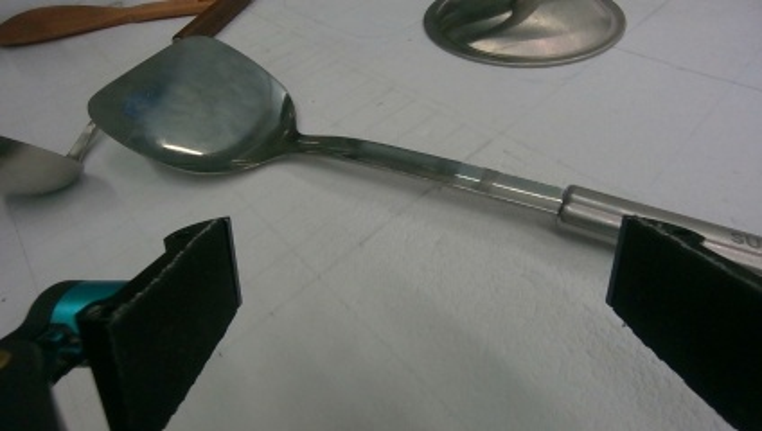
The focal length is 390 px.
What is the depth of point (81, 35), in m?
0.357
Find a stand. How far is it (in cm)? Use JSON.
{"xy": [525, 27], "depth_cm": 27.2}
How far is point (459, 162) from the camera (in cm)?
18.8
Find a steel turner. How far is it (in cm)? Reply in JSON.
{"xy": [214, 110], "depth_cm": 21.5}
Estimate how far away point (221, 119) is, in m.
0.214
